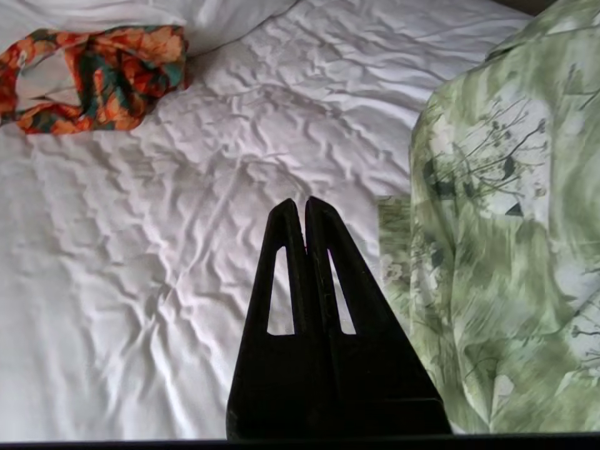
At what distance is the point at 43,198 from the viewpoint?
678 millimetres

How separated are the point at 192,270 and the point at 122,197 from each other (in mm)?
208

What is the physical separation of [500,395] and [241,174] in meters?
0.46

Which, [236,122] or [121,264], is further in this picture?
[236,122]

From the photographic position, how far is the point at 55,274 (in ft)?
1.90

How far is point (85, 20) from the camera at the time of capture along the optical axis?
0.81 metres

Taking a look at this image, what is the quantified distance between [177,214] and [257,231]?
137 millimetres

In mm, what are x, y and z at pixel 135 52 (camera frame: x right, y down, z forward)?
(-319, -334, 755)

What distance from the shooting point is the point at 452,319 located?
0.42 meters

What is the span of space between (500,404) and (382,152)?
0.38 metres

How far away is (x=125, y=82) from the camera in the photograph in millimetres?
739

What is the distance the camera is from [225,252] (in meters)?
0.57

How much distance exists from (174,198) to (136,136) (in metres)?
0.20

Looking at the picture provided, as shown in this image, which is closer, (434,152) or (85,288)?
(434,152)

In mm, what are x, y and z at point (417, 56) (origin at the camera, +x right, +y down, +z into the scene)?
(211, -308, 763)

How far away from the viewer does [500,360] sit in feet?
1.28

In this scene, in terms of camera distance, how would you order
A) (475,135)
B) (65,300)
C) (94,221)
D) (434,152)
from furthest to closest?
(94,221), (65,300), (434,152), (475,135)

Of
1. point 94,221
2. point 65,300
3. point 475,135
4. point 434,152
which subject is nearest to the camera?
point 475,135

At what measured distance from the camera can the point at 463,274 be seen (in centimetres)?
42.2

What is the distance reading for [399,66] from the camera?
2.471ft

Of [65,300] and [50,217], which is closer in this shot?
[65,300]

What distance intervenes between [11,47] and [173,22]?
1.161ft

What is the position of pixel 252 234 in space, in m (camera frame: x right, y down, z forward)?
(-0.072, 0.015, 0.586)
